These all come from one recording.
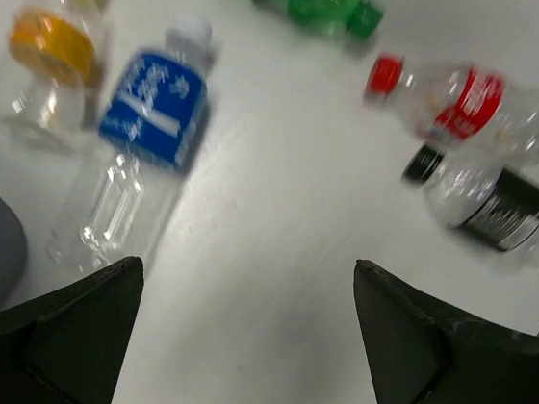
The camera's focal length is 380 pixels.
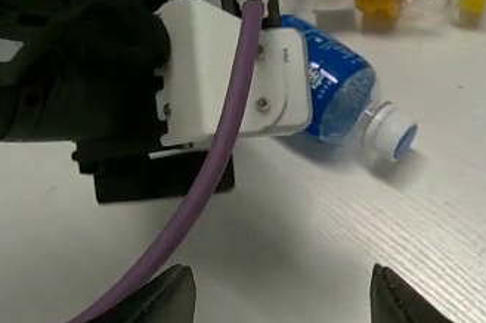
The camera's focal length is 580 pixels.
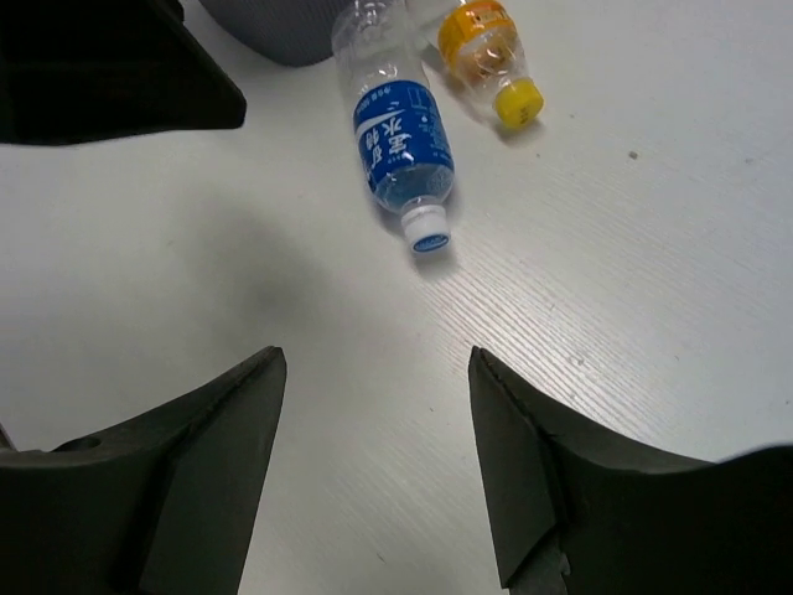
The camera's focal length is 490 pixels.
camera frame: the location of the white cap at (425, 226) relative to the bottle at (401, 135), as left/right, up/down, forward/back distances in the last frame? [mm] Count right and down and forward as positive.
17, 59, 10

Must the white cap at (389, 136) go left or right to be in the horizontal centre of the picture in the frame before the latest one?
left

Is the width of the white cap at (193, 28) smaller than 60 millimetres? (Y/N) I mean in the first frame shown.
Y

